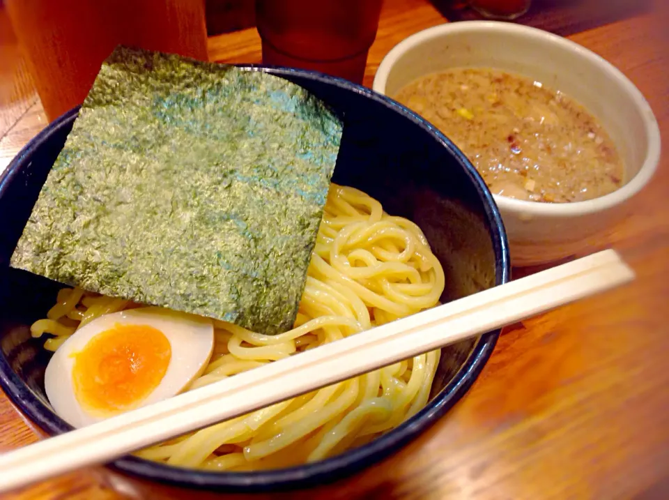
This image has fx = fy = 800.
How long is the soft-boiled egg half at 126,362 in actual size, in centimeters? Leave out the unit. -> 5.6
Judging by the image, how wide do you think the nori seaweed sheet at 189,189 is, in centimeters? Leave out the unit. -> 10.1
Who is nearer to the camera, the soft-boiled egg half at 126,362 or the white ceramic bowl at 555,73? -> soft-boiled egg half
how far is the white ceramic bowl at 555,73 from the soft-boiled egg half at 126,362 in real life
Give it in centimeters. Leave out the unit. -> 22.7
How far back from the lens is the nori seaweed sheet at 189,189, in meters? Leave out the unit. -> 0.269
